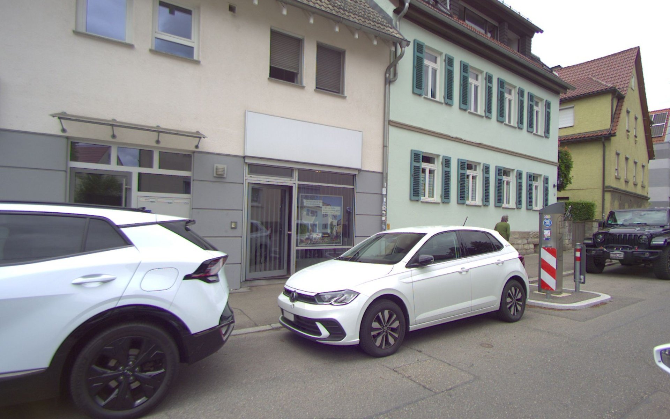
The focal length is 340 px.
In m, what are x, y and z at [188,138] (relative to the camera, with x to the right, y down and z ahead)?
(-2.96, -1.39, 6.82)

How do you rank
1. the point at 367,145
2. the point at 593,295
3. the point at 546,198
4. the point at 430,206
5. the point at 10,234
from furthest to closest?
the point at 546,198, the point at 430,206, the point at 367,145, the point at 593,295, the point at 10,234

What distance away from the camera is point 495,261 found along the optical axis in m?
5.16

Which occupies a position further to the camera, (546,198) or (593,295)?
(546,198)

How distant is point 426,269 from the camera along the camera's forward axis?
4.36 metres

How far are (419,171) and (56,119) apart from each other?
335 inches

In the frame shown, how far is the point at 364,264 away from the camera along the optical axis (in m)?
4.15

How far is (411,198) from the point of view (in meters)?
10.00

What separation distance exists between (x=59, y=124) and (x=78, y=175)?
2.43 m

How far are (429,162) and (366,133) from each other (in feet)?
8.64

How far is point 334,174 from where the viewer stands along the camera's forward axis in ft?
30.1

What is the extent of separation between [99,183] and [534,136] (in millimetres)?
15797

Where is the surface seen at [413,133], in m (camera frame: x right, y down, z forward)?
(2.22, -2.21, 10.01)

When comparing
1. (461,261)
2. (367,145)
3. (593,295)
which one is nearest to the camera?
(461,261)

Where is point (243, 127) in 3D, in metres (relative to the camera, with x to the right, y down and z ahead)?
(-2.00, -1.72, 7.29)

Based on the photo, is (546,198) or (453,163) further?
(546,198)

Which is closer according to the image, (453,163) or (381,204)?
(381,204)

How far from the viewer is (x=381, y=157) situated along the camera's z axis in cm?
913

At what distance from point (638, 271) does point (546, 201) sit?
5.54m

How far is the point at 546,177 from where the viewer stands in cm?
1488

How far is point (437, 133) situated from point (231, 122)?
622cm

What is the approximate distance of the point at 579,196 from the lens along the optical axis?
20.8m

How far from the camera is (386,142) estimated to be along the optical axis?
368 inches
